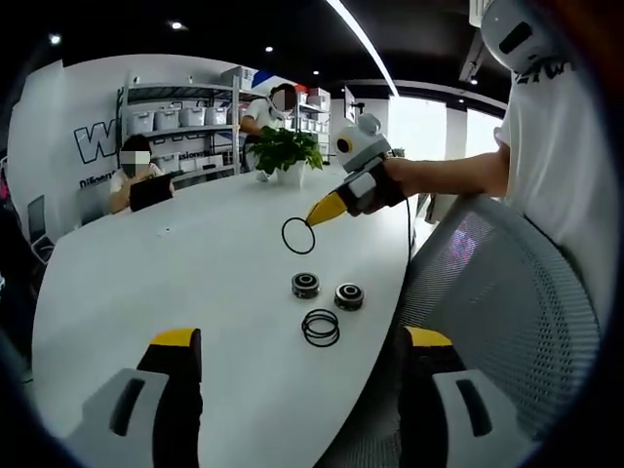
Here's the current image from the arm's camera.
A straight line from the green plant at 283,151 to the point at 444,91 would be 5358 mm long.
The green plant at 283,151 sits 889 mm from the camera.
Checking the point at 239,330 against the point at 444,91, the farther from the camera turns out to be the point at 444,91.
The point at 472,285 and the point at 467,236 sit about 95 mm from each other.
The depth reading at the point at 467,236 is 244 mm.
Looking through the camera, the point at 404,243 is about 455 mm away.
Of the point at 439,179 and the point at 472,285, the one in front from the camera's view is the point at 472,285.
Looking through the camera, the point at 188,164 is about 2146 mm away.
